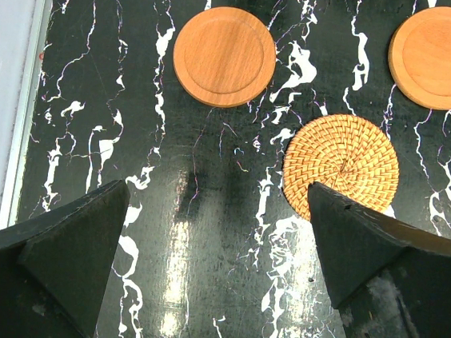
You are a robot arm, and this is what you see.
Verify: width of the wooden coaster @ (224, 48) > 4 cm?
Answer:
Yes.
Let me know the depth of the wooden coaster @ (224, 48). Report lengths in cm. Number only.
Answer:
27.4
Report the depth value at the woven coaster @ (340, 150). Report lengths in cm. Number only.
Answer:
26.4
